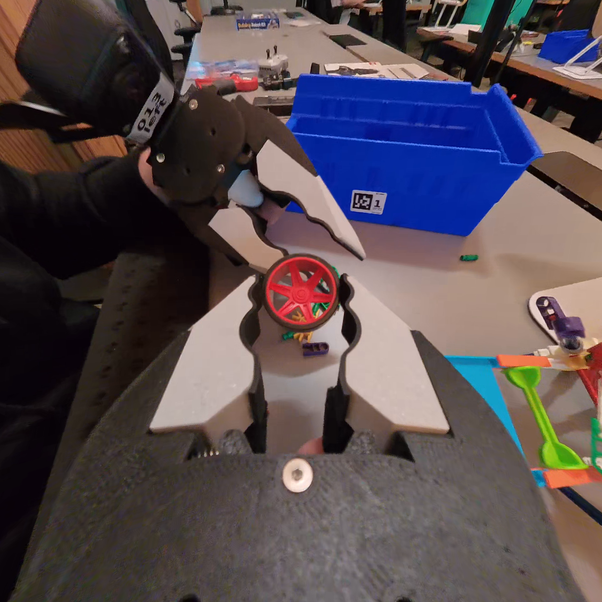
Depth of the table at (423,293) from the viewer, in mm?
I'd estimate 265 millimetres.
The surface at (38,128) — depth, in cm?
Somewhere near 34.9 centimetres.
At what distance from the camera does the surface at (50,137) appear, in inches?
Somewhere near 14.5 inches.
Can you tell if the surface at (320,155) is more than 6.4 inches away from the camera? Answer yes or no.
Yes
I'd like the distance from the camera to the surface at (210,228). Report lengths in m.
About 0.182 metres from the camera.
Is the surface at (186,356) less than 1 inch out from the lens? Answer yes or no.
No
